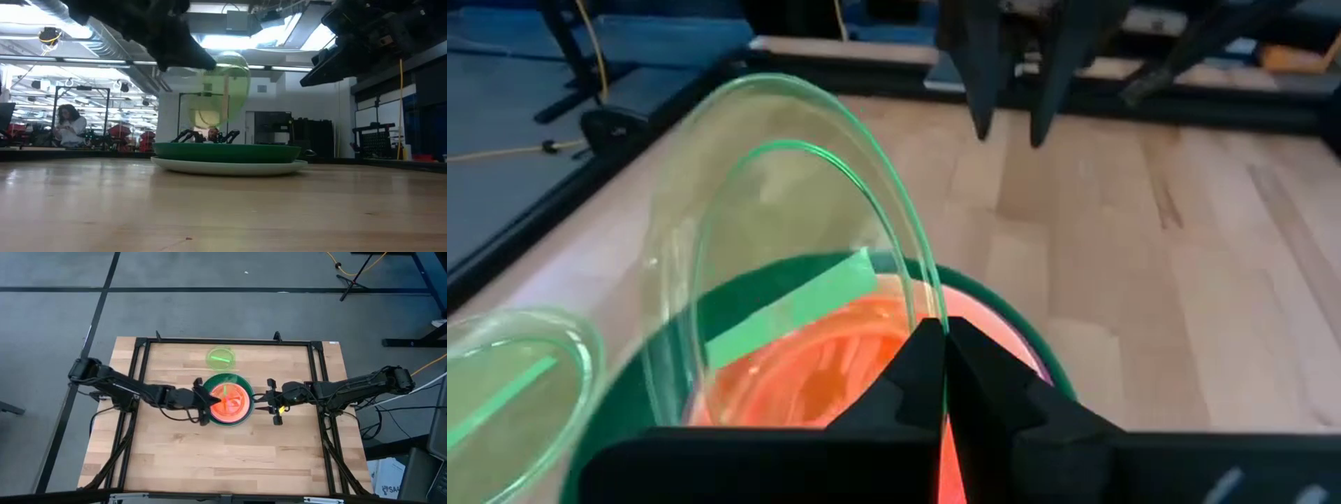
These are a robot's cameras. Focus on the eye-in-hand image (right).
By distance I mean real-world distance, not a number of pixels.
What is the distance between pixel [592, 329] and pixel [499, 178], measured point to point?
Straight-line distance, pixel [592, 329] to pixel [499, 178]: 231.1 cm.
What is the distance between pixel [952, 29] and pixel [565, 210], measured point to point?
Straight-line distance, pixel [952, 29] to pixel [565, 210]: 38.8 cm.
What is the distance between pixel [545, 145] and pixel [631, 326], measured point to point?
Straight-line distance, pixel [545, 145] to pixel [631, 326]: 245.2 cm.
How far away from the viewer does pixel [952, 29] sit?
Pixel [952, 29] lies at roughly 24.4 cm from the camera.
